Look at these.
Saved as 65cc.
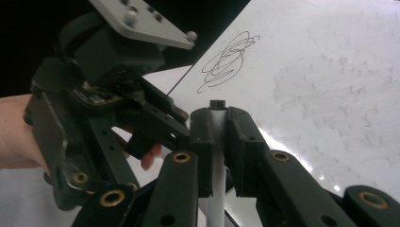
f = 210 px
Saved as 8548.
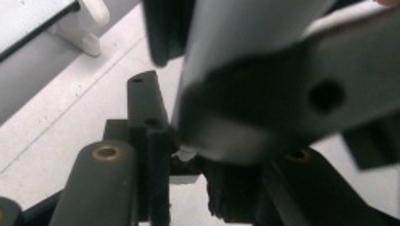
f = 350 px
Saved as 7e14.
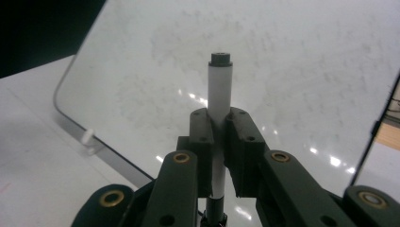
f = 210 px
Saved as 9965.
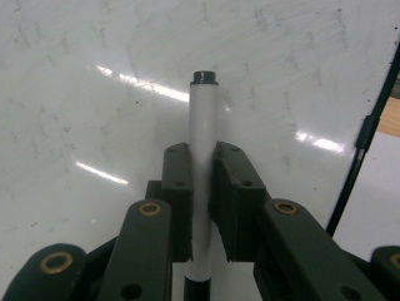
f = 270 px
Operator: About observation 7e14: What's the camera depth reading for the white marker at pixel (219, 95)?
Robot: 90 millimetres
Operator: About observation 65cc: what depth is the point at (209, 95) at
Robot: 290 millimetres
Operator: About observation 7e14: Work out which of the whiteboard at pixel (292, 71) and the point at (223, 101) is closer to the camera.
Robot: the point at (223, 101)
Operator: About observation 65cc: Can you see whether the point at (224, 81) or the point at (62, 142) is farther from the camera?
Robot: the point at (224, 81)
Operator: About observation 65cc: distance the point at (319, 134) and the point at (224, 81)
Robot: 137 millimetres
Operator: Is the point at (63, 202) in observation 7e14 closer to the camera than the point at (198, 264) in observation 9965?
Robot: no
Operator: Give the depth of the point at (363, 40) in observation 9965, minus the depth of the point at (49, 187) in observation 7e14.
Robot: -146 millimetres
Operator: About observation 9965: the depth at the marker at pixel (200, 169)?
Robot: 92 millimetres
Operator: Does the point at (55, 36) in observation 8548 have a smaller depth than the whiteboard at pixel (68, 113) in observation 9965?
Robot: no
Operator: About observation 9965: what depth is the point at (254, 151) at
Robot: 110 millimetres
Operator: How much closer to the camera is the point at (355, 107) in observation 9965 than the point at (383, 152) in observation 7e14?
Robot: 206 millimetres
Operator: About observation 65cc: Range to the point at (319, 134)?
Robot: 202 millimetres
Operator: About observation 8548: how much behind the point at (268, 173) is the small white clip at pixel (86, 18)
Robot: 98 millimetres
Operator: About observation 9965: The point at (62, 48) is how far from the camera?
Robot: 121 millimetres
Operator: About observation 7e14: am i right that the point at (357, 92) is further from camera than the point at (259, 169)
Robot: yes
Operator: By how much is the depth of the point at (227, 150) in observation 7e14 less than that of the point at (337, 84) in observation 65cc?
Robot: 121 millimetres
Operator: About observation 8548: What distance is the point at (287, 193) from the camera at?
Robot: 71 millimetres
